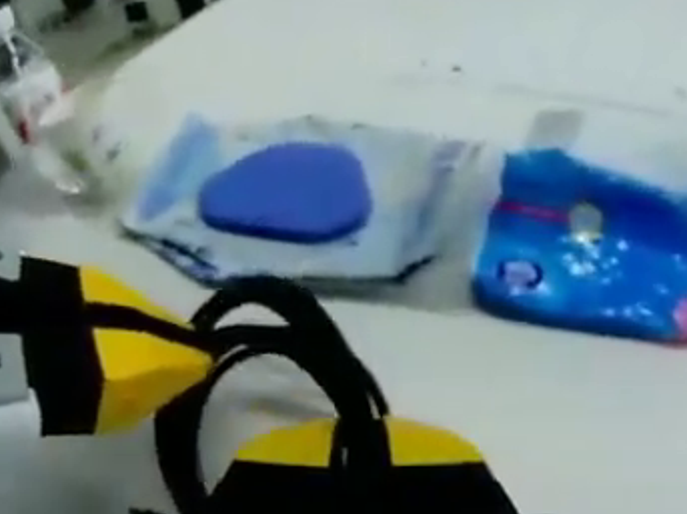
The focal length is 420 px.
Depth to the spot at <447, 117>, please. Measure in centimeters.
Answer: 27.7 cm
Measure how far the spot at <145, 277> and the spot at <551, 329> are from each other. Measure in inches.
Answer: 8.6 in
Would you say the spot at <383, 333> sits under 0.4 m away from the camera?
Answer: Yep
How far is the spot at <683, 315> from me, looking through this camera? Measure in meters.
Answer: 0.139 m
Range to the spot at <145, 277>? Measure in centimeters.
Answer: 23.4 cm
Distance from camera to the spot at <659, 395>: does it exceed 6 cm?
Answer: Yep
